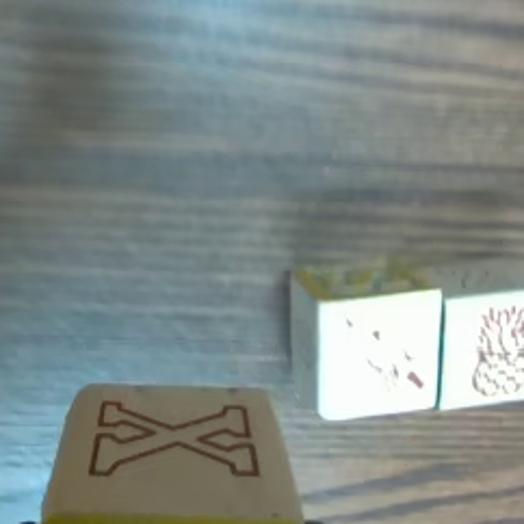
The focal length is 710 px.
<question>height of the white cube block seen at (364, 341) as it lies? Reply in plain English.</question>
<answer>Its top is 1.2 inches up.</answer>
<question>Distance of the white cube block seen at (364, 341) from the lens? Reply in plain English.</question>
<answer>Around 6.5 inches.</answer>
